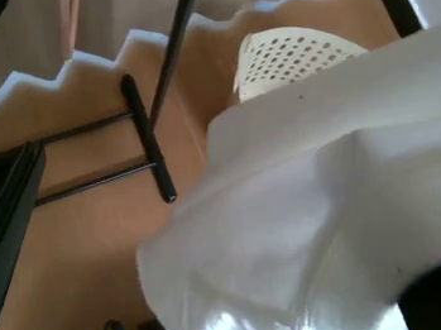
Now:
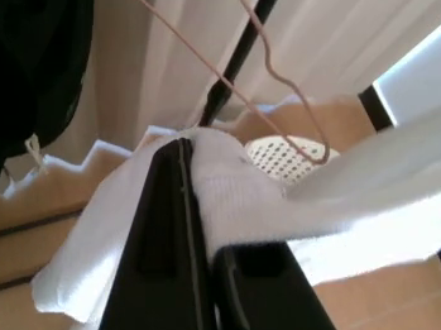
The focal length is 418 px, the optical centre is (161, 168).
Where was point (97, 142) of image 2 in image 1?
[74, 53]
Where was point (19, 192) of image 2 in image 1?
out of view
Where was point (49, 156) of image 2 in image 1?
[16, 71]
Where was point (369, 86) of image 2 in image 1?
out of view
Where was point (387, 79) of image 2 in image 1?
out of view
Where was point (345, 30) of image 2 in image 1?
out of view
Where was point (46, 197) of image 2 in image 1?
[19, 121]
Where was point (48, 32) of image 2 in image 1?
out of view
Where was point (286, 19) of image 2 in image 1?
out of view
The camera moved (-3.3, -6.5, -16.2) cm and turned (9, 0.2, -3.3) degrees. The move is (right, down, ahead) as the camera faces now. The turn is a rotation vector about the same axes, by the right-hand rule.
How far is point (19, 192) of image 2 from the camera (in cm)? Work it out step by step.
Same point in image 1: out of view, so can't triangulate
Depth ≈ 136.9 cm
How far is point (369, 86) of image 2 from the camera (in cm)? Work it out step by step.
Same point in image 1: out of view, so can't triangulate
Depth ≈ 166.8 cm
